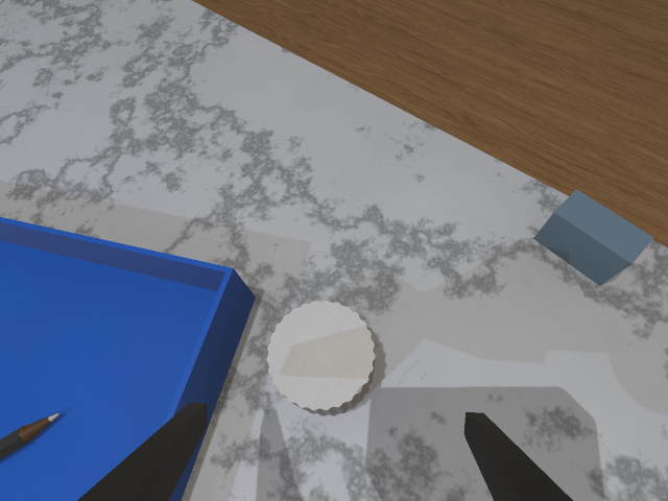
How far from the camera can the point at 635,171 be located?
1055 millimetres

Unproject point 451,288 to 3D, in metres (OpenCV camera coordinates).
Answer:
(0.058, 0.019, 0.192)

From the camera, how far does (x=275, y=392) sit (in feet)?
0.580

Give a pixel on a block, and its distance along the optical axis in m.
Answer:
(592, 238), 0.171 m

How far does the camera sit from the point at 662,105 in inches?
45.18

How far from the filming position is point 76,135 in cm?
26.2

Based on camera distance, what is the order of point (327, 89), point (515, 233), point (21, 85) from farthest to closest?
point (21, 85) > point (327, 89) > point (515, 233)

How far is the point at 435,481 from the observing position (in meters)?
0.156

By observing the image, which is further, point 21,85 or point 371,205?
point 21,85

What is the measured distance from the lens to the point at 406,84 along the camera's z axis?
4.186 ft

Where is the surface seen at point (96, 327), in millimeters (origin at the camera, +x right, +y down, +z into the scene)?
(-119, 38, 195)

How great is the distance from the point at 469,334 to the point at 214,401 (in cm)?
12.0

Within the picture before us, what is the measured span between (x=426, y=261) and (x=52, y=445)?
0.191m

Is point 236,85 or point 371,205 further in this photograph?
point 236,85

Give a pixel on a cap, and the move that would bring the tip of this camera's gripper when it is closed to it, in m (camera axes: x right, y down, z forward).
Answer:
[321,358], offset (-0.005, -0.009, 0.032)

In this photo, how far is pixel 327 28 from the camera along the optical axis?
1438 mm

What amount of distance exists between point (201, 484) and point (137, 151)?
0.197 m

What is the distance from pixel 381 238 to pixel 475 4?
159.2cm

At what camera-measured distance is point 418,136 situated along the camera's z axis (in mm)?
237
